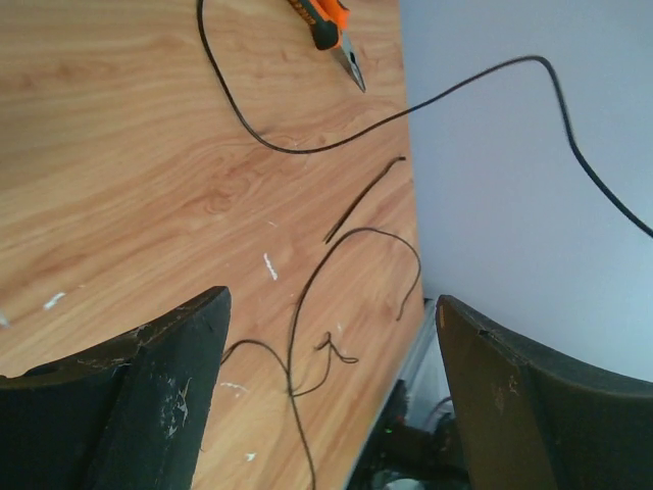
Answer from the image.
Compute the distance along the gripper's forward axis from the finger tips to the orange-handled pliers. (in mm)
276 mm
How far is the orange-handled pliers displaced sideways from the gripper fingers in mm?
8 mm to the left
